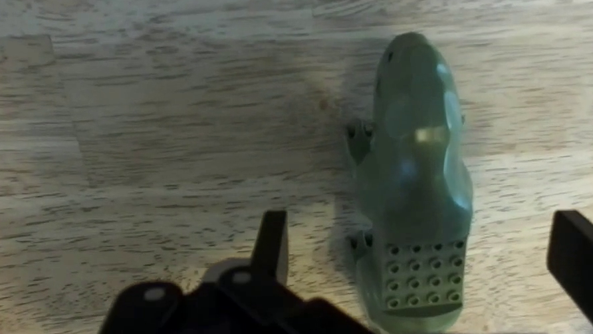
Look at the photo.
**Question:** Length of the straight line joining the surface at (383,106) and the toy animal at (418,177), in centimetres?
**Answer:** Approximately 3 centimetres.

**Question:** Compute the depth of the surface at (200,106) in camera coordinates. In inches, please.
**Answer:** That's 8 inches.

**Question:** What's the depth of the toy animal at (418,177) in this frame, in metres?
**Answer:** It's roughly 0.15 metres from the lens.

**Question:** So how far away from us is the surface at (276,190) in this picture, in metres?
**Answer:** Estimated at 0.22 metres.

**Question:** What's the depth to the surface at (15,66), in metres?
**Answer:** It's roughly 0.19 metres from the lens.

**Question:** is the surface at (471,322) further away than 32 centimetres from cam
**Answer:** No.

